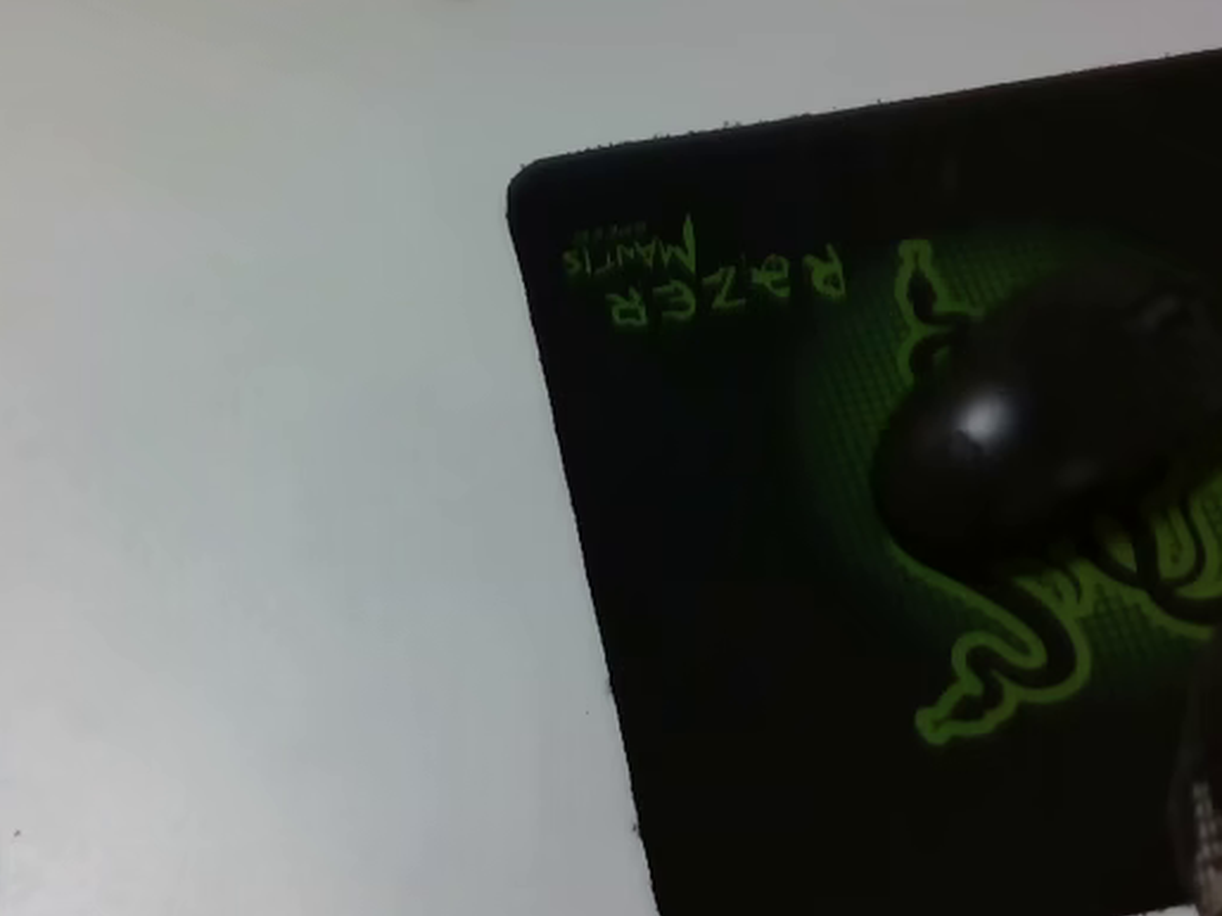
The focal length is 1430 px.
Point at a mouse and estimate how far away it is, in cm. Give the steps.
Position in the image: (1097, 390)
Opposite edges: (996, 310), (1108, 513)
Size in the image = √((1108 − 996)² + (513 − 310)²) = 232 px
Physical size ≈ 5.9 cm
Distance from the camera = focal length × physical size / size in the image = 1430 × 5.9 / 232 = 36.4 cm
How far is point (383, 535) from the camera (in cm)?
38.8
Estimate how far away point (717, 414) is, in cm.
40.2
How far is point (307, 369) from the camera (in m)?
0.42
